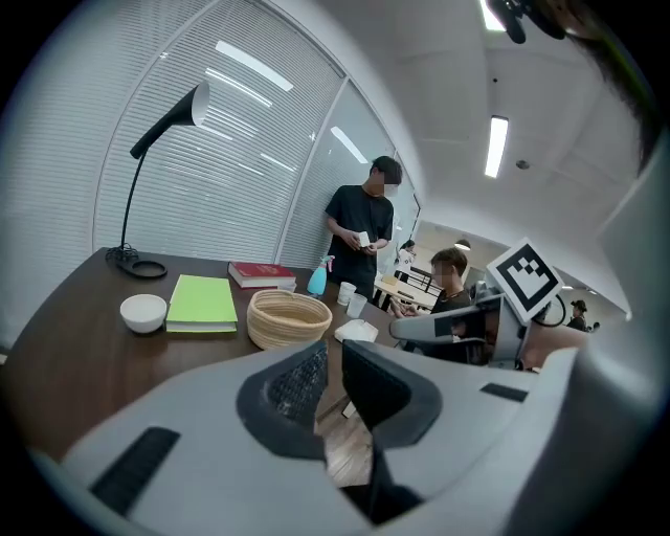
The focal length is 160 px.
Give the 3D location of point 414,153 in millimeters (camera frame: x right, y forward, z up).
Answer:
(1348, 2203, 1928)

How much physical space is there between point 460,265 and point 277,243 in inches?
48.83

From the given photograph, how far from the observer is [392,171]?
1008 mm

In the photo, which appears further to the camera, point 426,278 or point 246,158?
point 426,278

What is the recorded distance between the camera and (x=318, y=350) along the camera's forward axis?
94mm

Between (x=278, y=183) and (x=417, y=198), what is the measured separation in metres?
3.056

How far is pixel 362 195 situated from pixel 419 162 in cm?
241.4

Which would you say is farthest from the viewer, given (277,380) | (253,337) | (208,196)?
(208,196)

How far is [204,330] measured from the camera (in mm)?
274

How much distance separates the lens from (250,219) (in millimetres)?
847

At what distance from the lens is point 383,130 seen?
1.418m

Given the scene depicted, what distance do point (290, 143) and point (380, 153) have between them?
1164mm

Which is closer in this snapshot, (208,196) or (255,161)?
(208,196)

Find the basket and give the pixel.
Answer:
(288, 317)

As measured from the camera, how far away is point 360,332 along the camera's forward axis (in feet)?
1.424

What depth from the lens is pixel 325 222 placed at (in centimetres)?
129.9

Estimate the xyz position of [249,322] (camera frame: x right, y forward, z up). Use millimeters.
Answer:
(-184, 307, -124)

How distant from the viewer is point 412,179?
8.046 ft
